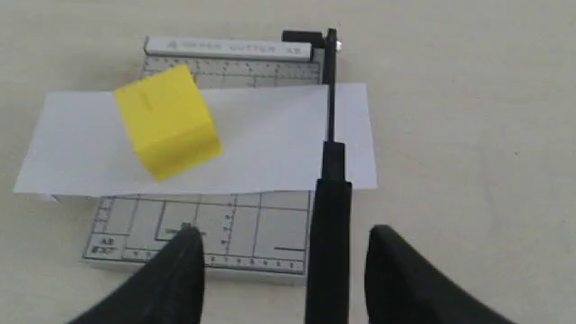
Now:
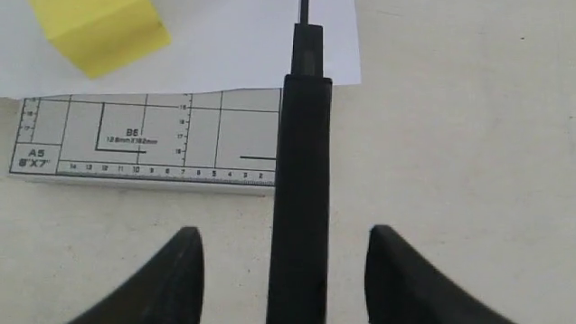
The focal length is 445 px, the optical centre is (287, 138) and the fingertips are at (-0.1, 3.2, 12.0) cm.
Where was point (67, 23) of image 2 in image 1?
[150, 138]
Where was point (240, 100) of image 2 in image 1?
[276, 200]
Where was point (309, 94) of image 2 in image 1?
[335, 194]
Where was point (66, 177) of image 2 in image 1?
[129, 263]
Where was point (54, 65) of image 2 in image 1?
[129, 170]
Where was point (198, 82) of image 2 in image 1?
[242, 185]
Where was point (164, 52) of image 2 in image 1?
[216, 161]
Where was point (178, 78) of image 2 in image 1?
[227, 181]
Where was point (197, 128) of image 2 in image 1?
[240, 223]
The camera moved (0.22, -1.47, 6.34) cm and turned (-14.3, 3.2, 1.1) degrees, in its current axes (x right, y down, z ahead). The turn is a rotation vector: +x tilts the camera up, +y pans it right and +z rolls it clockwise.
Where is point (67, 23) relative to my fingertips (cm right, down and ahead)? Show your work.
Match in image 1: (150, 138)
Lens distortion: small
Corrected for the turn = (150, 138) rotated by (14.3, -3.2, -1.1) degrees = (116, 26)
Disparity in x = 116 − 67 = 49 px
Pixels from centre = 116 − 287 = -171 px
Depth = (focal length × move right − pixels from centre × move ahead) / disparity = (445 × 0.22 − (-171) × 6.34) / 49 = (97.9 − (-1084.14)) / 49 = 1182.04 / 49 = 24.1 cm
Right of the camera = (x − centre x) × depth / focal length = (67 − 287) × 24.1 / 445 = -11.9 cm
Down from the camera = (y − centre y) × depth / focal length = (23 − 138) × 24.1 / 445 = -6.2 cm
From the fingertips = (right, down, depth) − fingertips = (-11.9, -6.2, 24.1) − (-0.1, 3.2, 12.0) = (-11.8, -9.4, 12.1) cm
Between the fingers? no
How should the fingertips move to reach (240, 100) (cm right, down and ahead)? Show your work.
Match in image 1: (276, 200)
Lens distortion: small
Corrected for the turn = (276, 200) rotated by (14.3, -3.2, -1.1) degrees = (251, 89)
Disparity in x = 251 − 240 = 11 px
Pixels from centre = 251 − 287 = -36 px
Depth = (focal length × move right − pixels from centre × move ahead) / disparity = (445 × 0.22 − (-36) × 6.34) / 11 = (97.9 − (-228.24)) / 11 = 326.14 / 11 = 29.6 cm
Right of the camera = (x − centre x) × depth / focal length = (240 − 287) × 29.6 / 445 = -3.1 cm
Down from the camera = (y − centre y) × depth / focal length = (100 − 138) × 29.6 / 445 = -2.5 cm
From the fingertips = (right, down, depth) − fingertips = (-3.1, -2.5, 29.6) − (-0.1, 3.2, 12.0) = (-3.0, -5.7, 17.6) cm
Between the fingers? no
